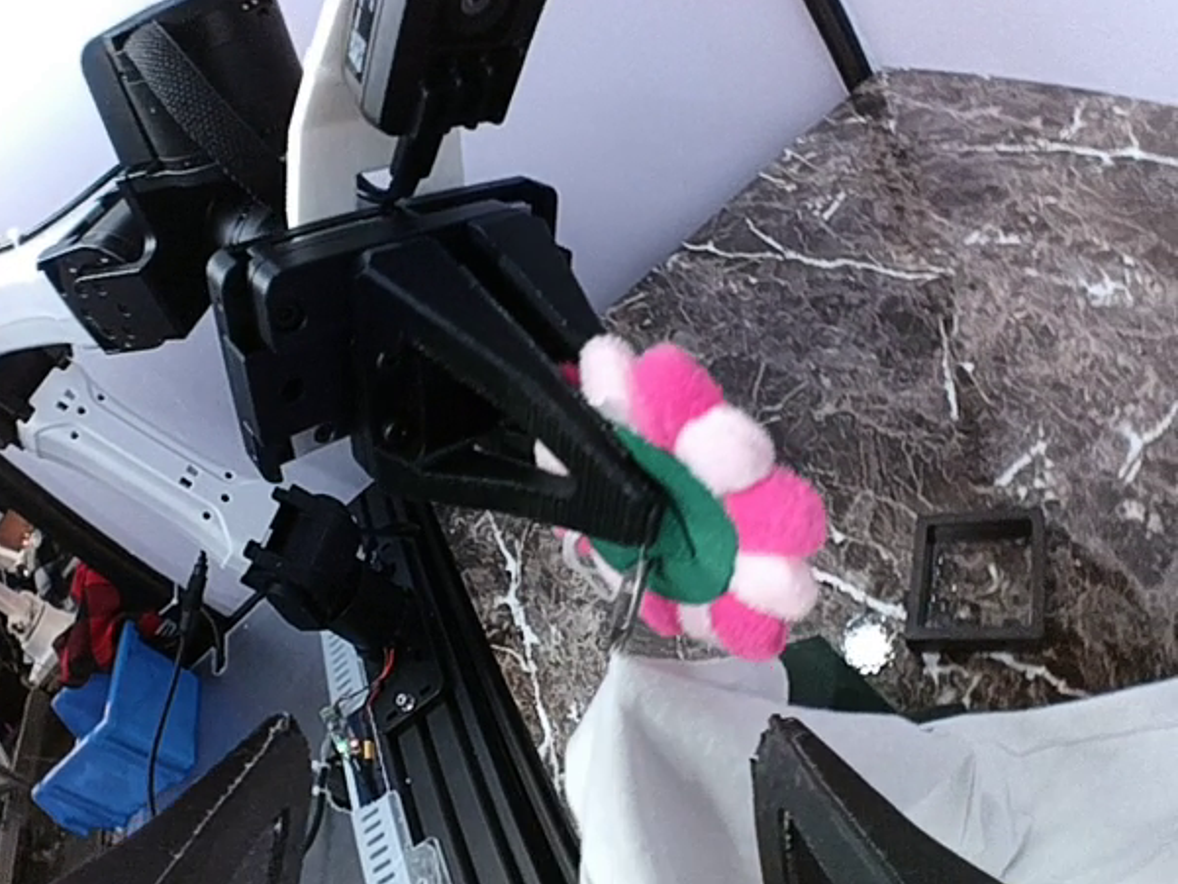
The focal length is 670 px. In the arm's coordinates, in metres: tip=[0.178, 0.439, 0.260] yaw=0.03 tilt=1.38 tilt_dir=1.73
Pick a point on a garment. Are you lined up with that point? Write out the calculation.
Garment: at (1057, 796)
Going straight down, the gripper lands: below the picture
Error right in the picture ≈ 0.102 m
Error up in the picture ≈ 0.009 m
Picture right, in the arm's axes = (cos(yaw), sin(yaw)) = (cos(0.03), sin(0.03)) = (1.000, 0.030)
Picture up, in the arm's axes = (-sin(yaw), cos(yaw)) = (-0.030, 1.000)
Move = error right × picture right + error up × picture up = 0.102 × (1.000, 0.030) + 0.009 × (-0.030, 1.000) = (0.102, 0.012) m
Goal = tip + move = (0.178, 0.439) + (0.102, 0.012) = (0.280, 0.451) m
Distance to move = √(0.102² + 0.012²) = 0.103 m
Lined up (within 0.02 m)? 0.103 ≥ 0.02, so no
